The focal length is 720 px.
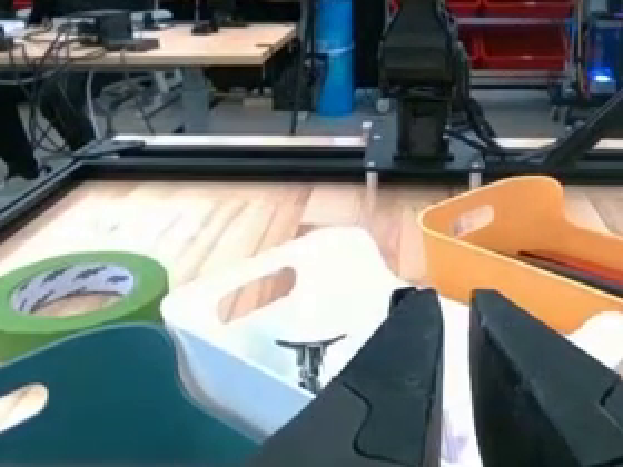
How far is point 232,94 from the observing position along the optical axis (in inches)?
140.90

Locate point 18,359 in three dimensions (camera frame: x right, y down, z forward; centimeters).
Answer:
(-11.9, 5.1, 31.2)

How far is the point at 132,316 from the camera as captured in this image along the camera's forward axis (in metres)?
0.473

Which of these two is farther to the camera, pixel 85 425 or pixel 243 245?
pixel 243 245

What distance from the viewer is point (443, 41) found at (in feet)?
2.244

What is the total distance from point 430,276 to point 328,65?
3728mm

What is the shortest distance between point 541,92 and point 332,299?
13.609 feet

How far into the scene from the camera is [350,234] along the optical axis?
0.432 meters

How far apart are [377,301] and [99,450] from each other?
0.158m

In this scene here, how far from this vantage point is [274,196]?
0.734 meters

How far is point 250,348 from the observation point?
0.402m

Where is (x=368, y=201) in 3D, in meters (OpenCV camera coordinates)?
(0.058, -0.032, 0.711)

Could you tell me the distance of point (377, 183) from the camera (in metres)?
0.750

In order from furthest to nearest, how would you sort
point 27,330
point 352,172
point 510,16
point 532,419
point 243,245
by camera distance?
point 510,16, point 352,172, point 243,245, point 27,330, point 532,419

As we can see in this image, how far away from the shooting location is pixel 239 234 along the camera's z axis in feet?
2.120

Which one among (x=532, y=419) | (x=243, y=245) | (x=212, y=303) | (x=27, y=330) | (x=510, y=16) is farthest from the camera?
(x=510, y=16)

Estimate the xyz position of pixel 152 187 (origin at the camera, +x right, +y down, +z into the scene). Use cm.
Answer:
(-16.3, -4.8, 77.1)

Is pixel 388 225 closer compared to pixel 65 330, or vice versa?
pixel 65 330

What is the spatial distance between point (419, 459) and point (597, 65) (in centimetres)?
436.4

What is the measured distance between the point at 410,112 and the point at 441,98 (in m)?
0.035

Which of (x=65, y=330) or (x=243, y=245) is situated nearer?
(x=65, y=330)

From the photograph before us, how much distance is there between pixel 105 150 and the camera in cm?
83.5

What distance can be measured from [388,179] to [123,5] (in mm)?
2474
